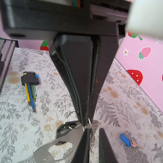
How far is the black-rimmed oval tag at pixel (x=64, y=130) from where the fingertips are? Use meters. 0.031
